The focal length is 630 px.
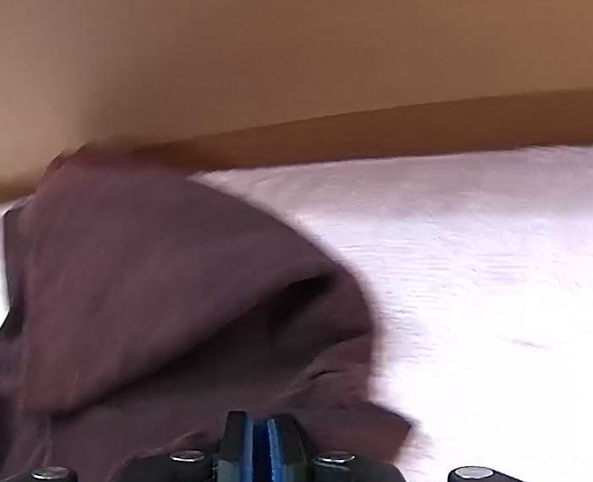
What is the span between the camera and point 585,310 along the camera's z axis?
15.9cm

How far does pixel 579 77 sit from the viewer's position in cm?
18.9

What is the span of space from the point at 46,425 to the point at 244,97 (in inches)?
6.12

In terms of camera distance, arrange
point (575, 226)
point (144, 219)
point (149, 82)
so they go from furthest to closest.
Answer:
point (149, 82) > point (144, 219) > point (575, 226)

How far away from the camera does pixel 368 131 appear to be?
0.25 meters

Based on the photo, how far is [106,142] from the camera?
1.103 ft

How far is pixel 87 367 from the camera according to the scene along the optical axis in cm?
20.1

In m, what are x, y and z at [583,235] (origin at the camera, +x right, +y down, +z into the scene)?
(0.086, -0.002, 0.176)

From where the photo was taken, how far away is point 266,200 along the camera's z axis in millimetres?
274

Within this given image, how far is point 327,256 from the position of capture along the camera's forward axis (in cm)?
18.1

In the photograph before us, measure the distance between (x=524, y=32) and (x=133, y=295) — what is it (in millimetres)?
155

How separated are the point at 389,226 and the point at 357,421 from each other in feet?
0.29

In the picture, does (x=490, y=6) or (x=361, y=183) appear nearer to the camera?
(x=490, y=6)

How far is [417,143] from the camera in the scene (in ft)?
0.81

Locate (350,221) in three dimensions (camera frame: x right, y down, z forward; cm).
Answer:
(2.0, -0.7, 23.6)

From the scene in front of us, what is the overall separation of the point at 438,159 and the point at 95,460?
0.17 metres

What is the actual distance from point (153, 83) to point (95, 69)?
3.2cm

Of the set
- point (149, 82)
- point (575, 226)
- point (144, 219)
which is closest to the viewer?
point (575, 226)

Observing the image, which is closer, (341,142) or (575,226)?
(575,226)

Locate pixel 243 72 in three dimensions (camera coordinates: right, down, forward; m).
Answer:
(-0.021, -0.069, 0.251)

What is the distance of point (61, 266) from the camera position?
0.772ft

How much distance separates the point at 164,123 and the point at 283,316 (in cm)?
15.7

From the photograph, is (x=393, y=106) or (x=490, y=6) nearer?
(x=490, y=6)
